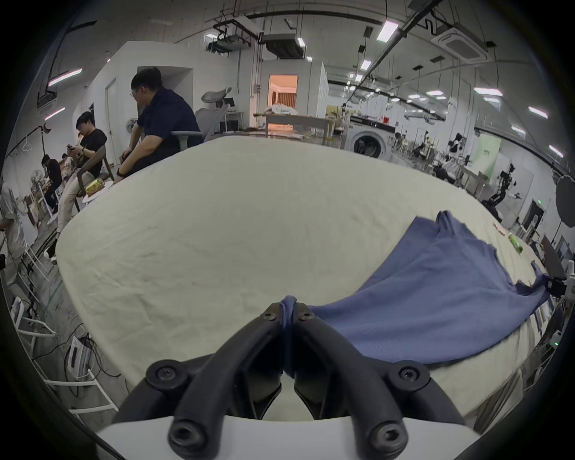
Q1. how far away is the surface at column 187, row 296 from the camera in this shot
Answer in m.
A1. 0.169

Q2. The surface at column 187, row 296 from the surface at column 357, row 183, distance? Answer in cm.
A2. 51.5

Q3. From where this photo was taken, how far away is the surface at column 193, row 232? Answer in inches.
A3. 10.0

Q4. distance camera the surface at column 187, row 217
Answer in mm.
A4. 285

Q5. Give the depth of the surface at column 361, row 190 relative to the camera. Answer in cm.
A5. 44.6

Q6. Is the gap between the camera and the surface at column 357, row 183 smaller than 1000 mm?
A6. yes

